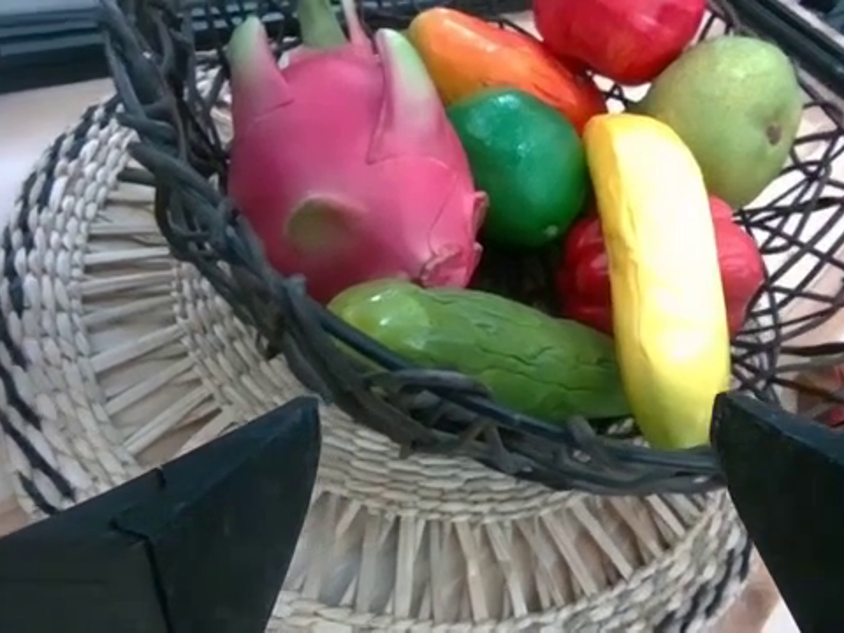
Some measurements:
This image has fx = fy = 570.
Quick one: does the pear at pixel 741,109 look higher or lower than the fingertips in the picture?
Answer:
The pear at pixel 741,109 is higher in the picture.
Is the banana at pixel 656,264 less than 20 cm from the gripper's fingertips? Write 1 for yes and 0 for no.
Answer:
1
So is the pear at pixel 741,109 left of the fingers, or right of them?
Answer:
That's right.
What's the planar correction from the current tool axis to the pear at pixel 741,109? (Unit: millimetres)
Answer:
Move the gripper 115 mm right and 58 mm up.
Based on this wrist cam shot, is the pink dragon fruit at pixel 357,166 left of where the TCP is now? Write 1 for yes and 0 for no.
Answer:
1
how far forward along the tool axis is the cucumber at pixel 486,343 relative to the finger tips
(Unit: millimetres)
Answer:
59 mm in the pointing direction.
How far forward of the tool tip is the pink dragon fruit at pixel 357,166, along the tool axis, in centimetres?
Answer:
Around 8.2 cm forward.
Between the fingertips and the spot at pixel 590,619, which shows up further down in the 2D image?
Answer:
The spot at pixel 590,619 is further down in the 2D image.
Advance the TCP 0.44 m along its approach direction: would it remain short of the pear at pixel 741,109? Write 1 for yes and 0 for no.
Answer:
0
